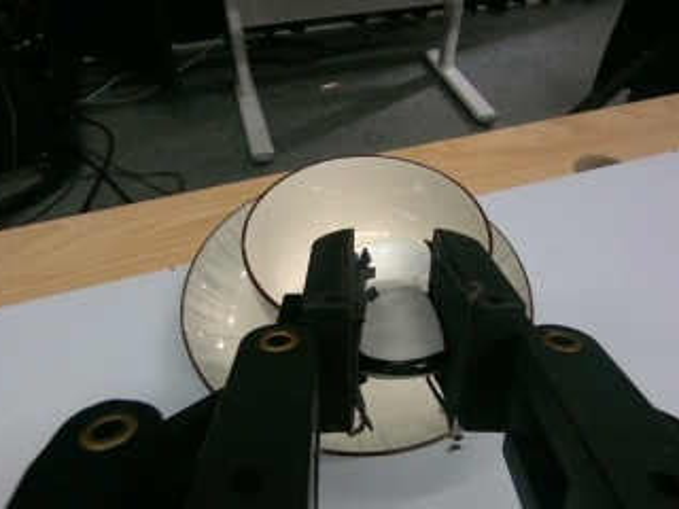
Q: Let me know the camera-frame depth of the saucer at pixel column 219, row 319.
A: 24.3 centimeters, roughly.
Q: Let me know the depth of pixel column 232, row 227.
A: 26.9 centimeters, roughly.
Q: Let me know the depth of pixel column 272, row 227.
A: 23.0 centimeters, roughly.
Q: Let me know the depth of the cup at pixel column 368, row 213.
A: 25.5 centimeters, roughly.
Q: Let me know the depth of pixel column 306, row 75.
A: 175.2 centimeters, roughly.
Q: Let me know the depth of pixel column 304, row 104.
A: 161.6 centimeters, roughly.
